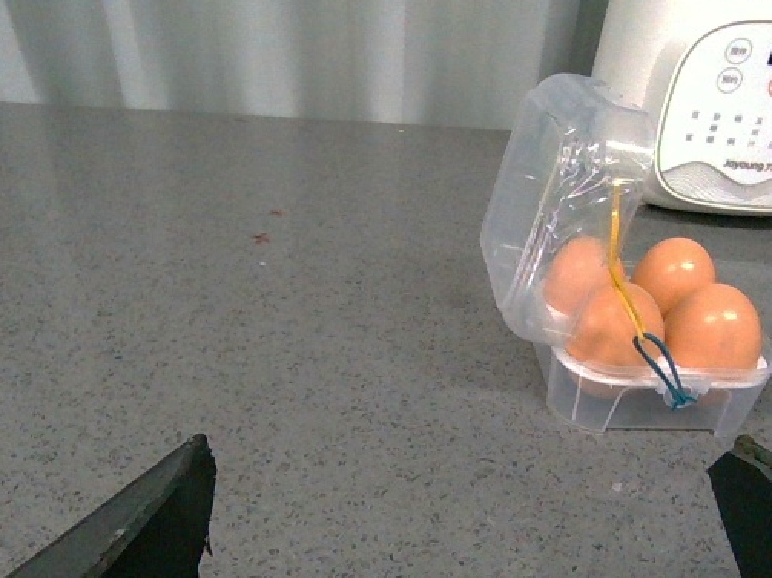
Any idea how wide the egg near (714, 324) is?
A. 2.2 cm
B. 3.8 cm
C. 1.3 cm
B.
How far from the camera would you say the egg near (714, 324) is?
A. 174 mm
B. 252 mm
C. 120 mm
B.
